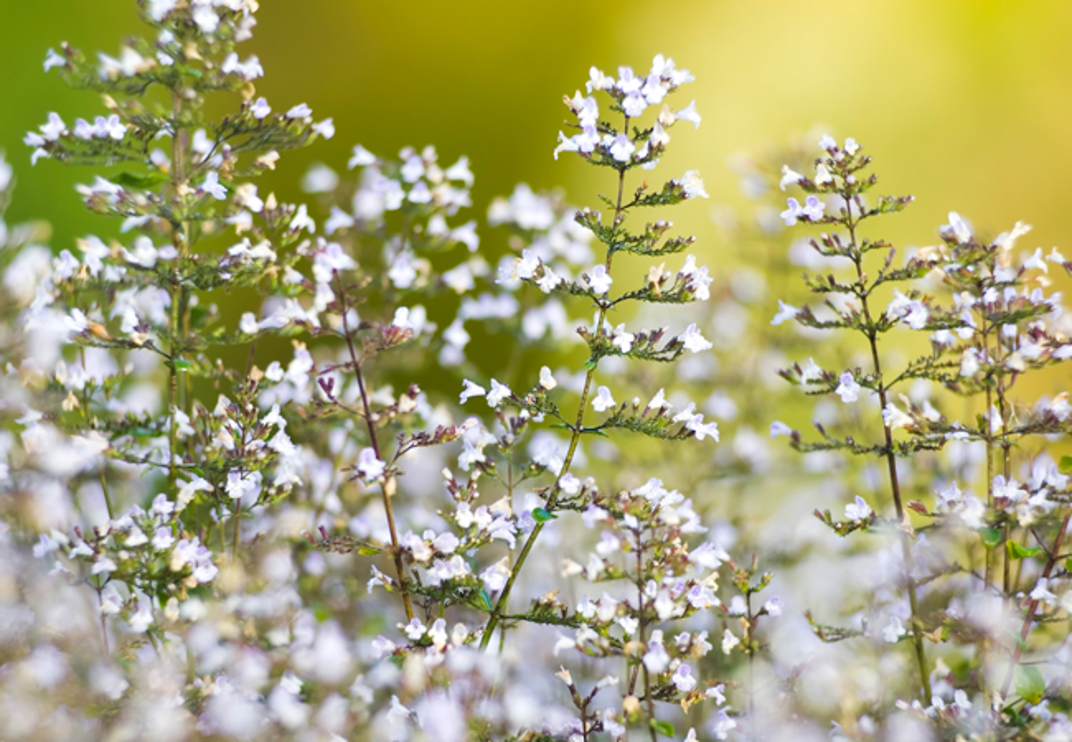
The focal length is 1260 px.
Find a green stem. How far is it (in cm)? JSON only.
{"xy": [569, 452], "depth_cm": 38.9}
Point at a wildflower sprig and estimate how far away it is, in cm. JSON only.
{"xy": [856, 319], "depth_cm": 39.9}
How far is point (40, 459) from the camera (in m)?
0.375
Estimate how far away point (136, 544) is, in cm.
38.1
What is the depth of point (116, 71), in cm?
40.4
